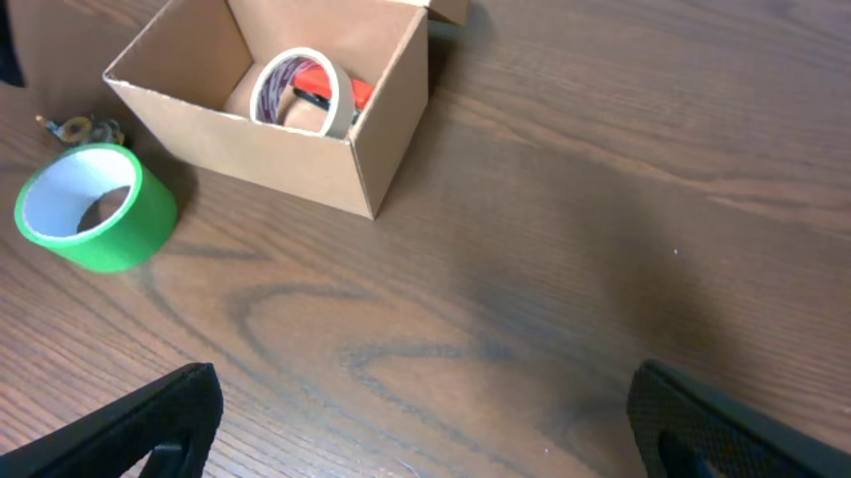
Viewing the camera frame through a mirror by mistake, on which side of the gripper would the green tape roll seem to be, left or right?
right

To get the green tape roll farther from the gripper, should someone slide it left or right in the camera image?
left

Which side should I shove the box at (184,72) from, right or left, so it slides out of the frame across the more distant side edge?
left

